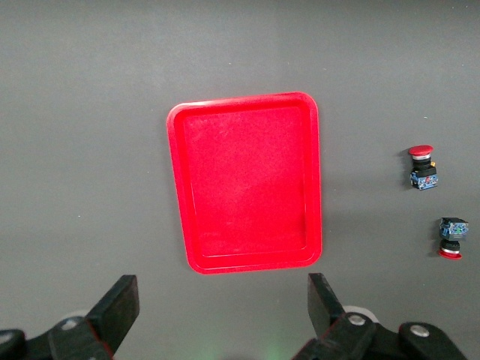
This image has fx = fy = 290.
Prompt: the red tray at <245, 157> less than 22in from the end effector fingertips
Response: yes

